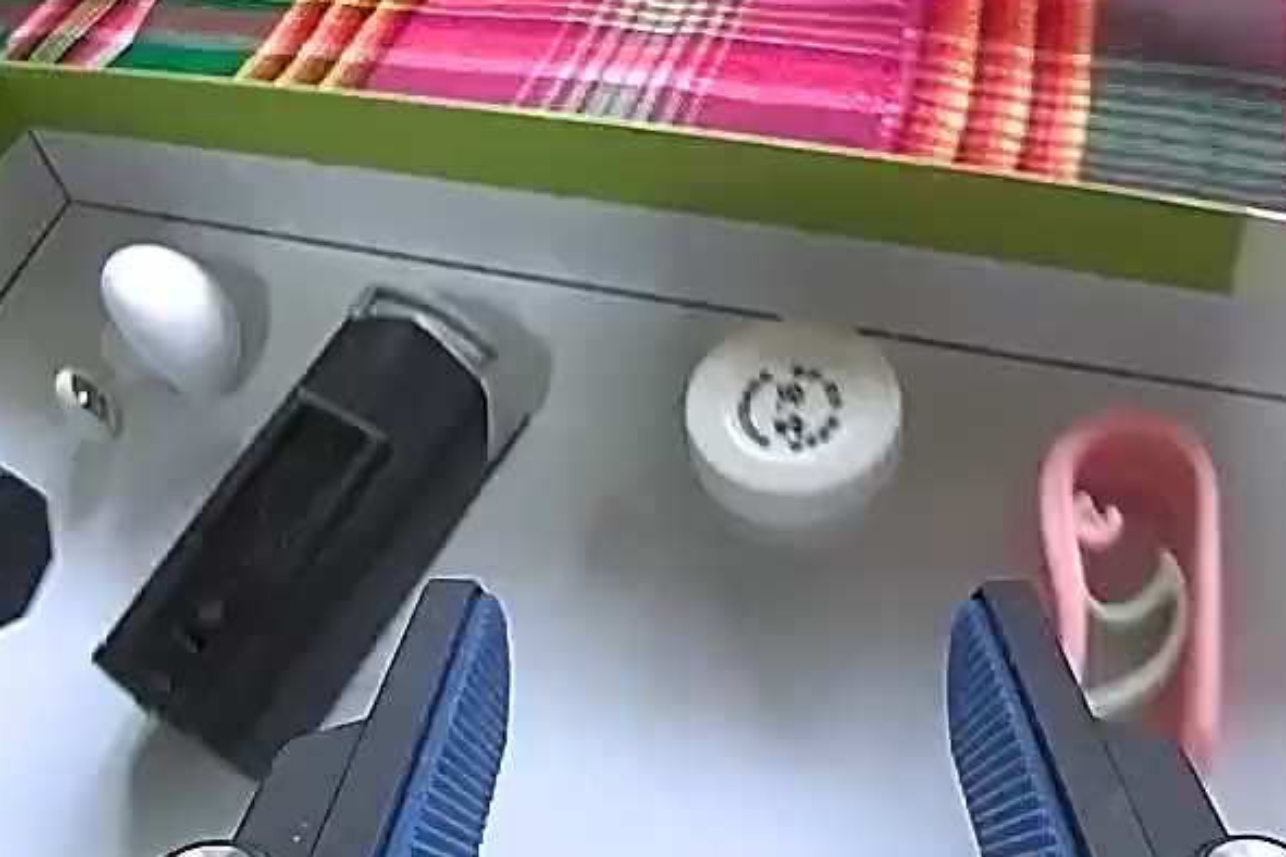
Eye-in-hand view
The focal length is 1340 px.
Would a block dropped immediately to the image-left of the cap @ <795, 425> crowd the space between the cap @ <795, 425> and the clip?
no
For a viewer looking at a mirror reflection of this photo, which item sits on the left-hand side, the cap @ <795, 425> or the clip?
the clip
